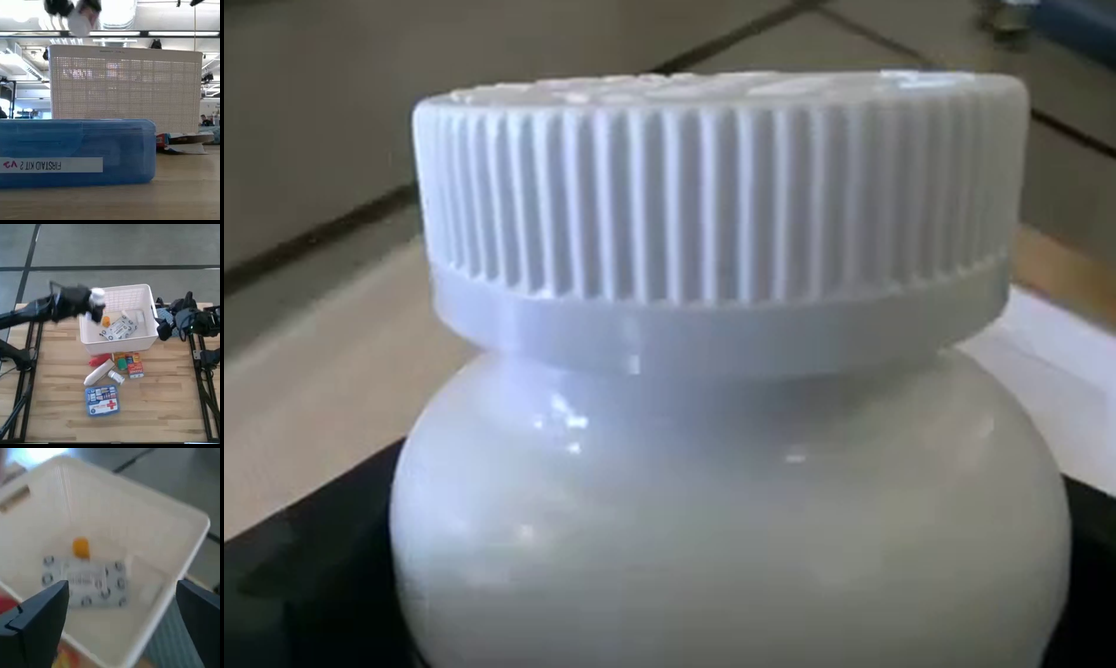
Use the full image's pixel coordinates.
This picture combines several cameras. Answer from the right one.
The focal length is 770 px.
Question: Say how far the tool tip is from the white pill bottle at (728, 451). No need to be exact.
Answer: The white pill bottle at (728, 451) is 5 cm away.

